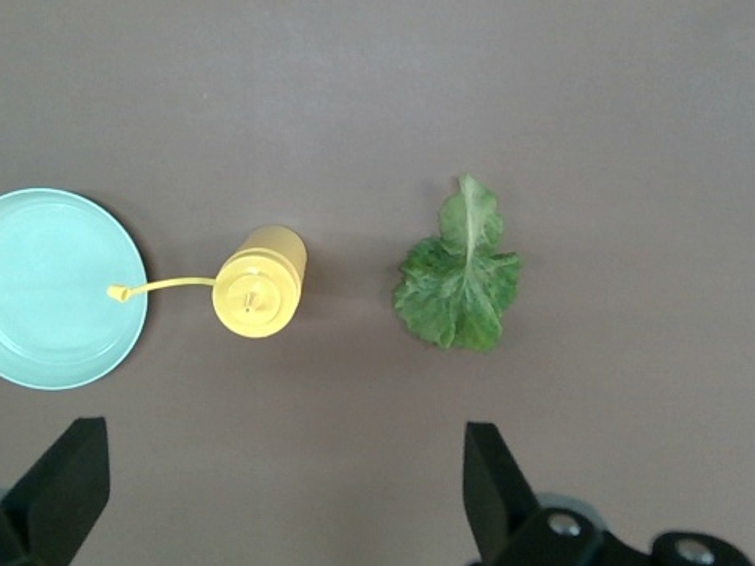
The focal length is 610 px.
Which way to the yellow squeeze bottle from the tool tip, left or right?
Easy: left.

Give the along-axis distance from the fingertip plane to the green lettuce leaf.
Close to 41.7 cm.

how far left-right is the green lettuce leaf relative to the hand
13.7 cm to the right to line up with the green lettuce leaf.

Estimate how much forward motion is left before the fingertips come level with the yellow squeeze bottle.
26.3 cm along the approach axis.

